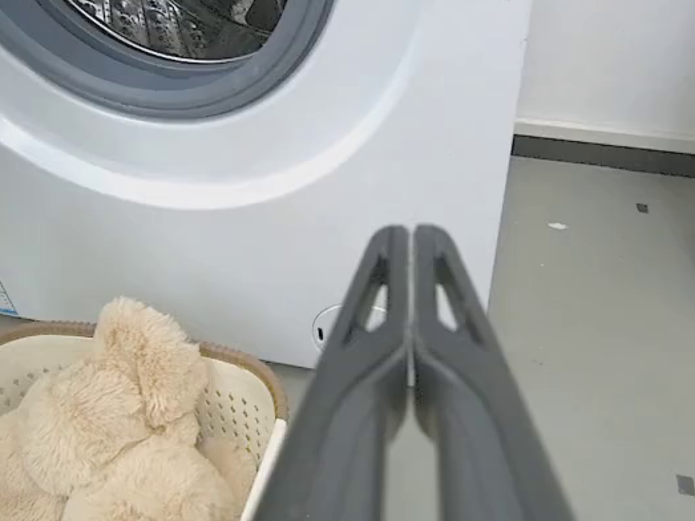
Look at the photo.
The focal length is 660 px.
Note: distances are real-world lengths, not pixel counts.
### Next, the distance between the spot at (190, 309) and the spot at (263, 215). Roughly is fine.
17 centimeters

### Can you tell me which is farther away, the spot at (570, 59) or the spot at (263, 215)?
the spot at (570, 59)

### Check whether the distance from the camera to the spot at (190, 309) exceeds 100 centimeters. Write 1 for yes and 0 for no.
0

### In this image, is the spot at (55, 162) over 100 centimeters away from the camera? Write 1 for yes and 0 for no.
0

### When you look at this photo, can you tell me which of the two, the spot at (533, 126) or the spot at (85, 406), is positioned farther away from the camera that took it?
the spot at (533, 126)

### the depth at the spot at (177, 197)? Roughly is fine.
60 centimeters

### Estimate the distance that separates the spot at (85, 406) and the spot at (533, 126). Roughly is fine.
75 centimeters

